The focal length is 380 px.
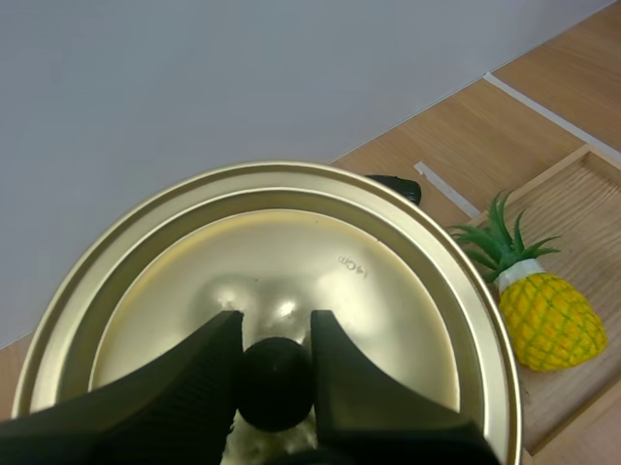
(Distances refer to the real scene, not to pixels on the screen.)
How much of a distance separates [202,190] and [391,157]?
0.970ft

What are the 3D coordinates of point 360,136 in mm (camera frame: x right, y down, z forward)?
(47, -105, 417)

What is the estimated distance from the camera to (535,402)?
0.873ft

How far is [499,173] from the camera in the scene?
0.39 m

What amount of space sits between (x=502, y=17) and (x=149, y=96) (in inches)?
15.08

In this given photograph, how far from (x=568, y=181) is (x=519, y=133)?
8.1 centimetres

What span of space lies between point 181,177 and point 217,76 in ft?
0.30

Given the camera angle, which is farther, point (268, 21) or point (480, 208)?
point (480, 208)

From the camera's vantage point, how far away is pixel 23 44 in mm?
195

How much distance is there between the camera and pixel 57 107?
0.23 m

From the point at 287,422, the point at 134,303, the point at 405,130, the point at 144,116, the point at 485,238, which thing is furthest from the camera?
the point at 405,130

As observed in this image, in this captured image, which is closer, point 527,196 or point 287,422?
point 287,422

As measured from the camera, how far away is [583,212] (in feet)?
1.13

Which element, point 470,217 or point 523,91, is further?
point 523,91

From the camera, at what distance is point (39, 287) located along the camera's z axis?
1.028 ft

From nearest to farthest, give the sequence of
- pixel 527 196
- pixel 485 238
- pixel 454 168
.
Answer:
pixel 485 238 < pixel 527 196 < pixel 454 168

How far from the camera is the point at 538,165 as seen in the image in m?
0.39

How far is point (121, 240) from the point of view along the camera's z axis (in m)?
0.15

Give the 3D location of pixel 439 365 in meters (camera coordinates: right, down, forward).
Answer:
(0.047, 0.052, 0.144)

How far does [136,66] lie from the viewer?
0.768ft

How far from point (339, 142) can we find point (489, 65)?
22.7 cm

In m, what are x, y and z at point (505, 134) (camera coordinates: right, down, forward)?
(0.207, -0.108, 0.415)

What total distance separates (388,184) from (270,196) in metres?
0.23
